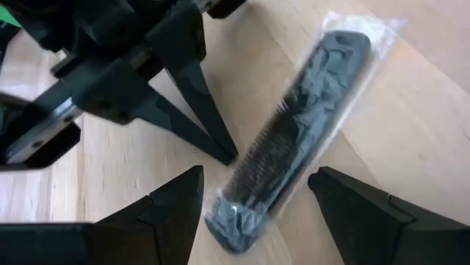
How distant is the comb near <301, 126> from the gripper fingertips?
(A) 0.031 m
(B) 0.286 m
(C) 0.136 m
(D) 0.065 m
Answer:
(A) 0.031 m
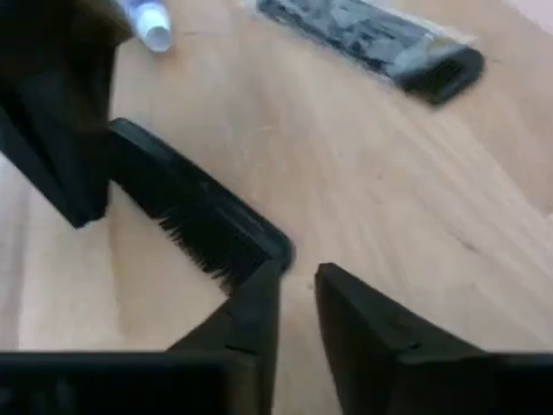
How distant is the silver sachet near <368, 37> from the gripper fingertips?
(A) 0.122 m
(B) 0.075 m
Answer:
(A) 0.122 m
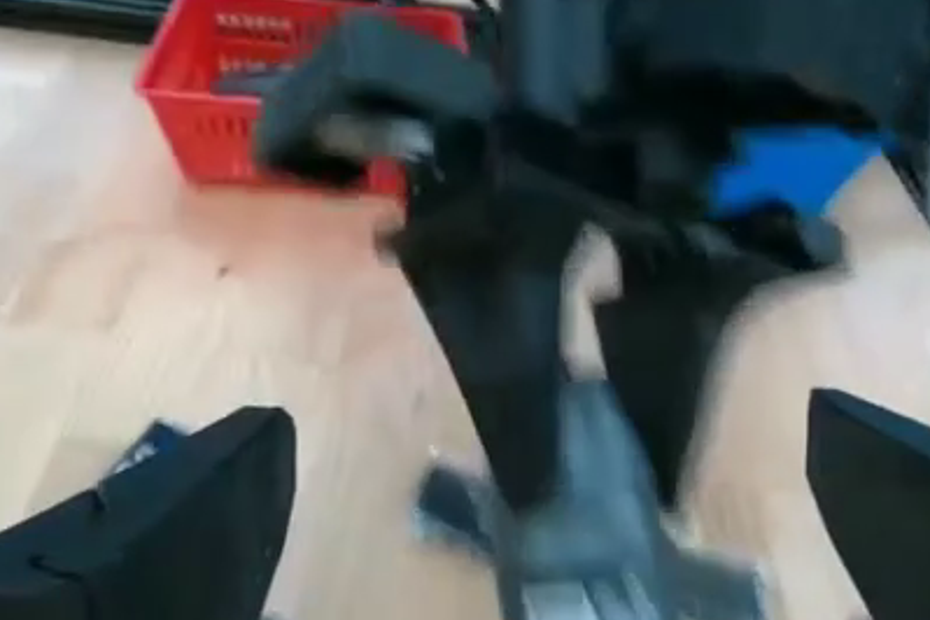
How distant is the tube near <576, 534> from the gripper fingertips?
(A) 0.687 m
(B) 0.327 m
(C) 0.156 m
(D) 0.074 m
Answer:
(D) 0.074 m
